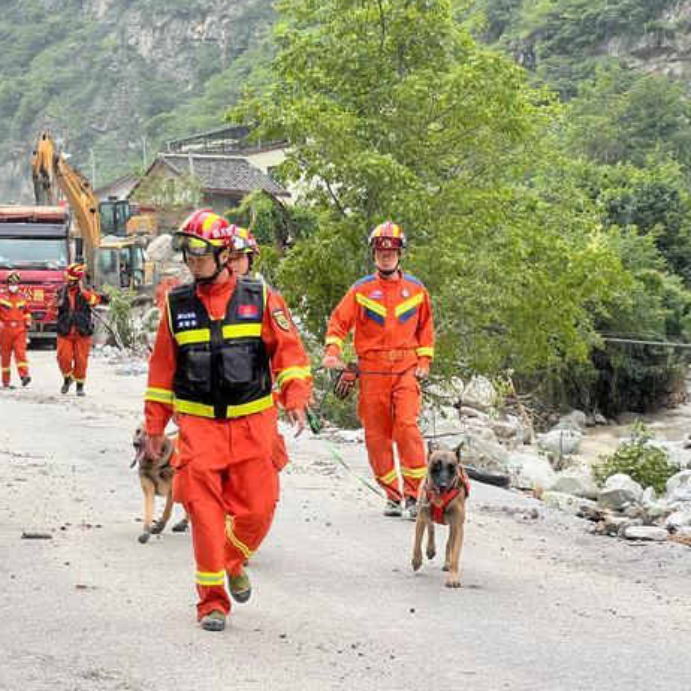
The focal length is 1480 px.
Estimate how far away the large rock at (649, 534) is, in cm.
1085.9
